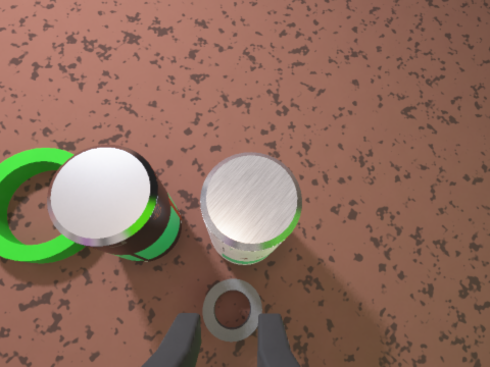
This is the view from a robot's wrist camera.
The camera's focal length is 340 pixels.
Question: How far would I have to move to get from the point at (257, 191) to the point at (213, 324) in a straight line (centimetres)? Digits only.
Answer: 13.8

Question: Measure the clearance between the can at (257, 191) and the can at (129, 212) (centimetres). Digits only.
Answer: 2.6

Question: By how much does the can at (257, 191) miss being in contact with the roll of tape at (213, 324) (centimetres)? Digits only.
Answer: 1.4

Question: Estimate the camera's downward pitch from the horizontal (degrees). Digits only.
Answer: 72

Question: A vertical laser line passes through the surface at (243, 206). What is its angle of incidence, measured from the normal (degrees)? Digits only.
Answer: 0

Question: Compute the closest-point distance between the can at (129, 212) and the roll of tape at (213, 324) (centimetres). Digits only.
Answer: 5.2

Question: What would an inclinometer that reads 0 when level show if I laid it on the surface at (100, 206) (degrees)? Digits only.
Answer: 0

